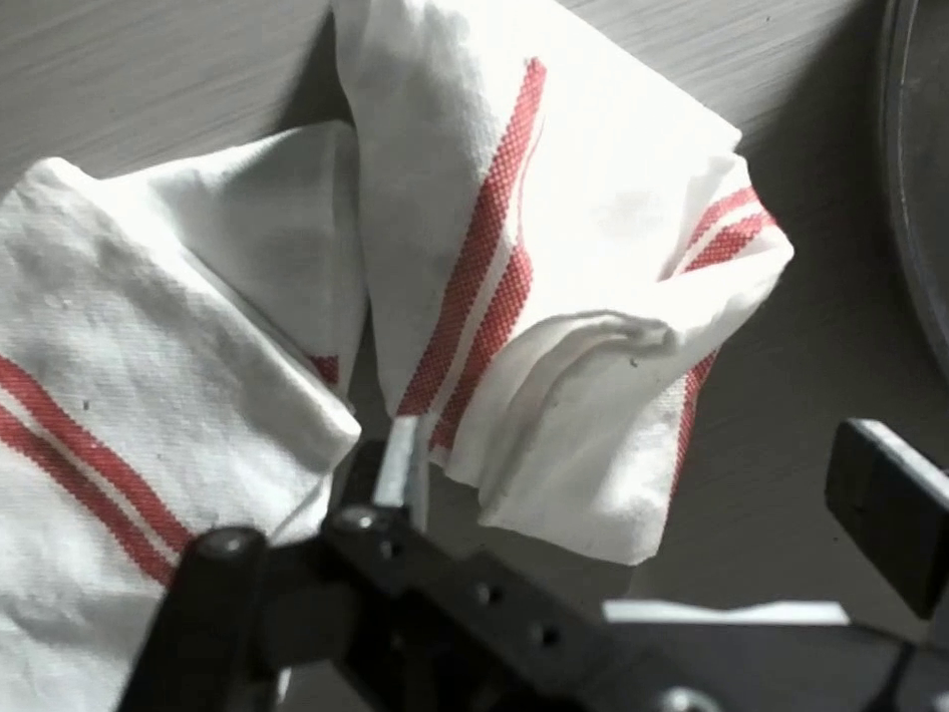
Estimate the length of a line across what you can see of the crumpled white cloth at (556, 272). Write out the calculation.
True span ≈ 13.4 cm
Edge pixels: (370, 298), (788, 241)
Apparent span = √((788 − 370)² + (298 − 241)²) = 422 px
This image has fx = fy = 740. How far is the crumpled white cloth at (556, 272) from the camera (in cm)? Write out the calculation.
Distance from the camera = focal length × true span ÷ apparent span = 740 × 13.4 ÷ 422 = 23.5 cm
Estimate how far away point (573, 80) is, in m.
0.24
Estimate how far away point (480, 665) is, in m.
0.09
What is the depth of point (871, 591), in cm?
29.7
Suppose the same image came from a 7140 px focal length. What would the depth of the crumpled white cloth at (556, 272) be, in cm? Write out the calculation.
Distance from the camera = focal length × true span ÷ apparent span = 7140 × 13.4 ÷ 422 = 226.7 cm
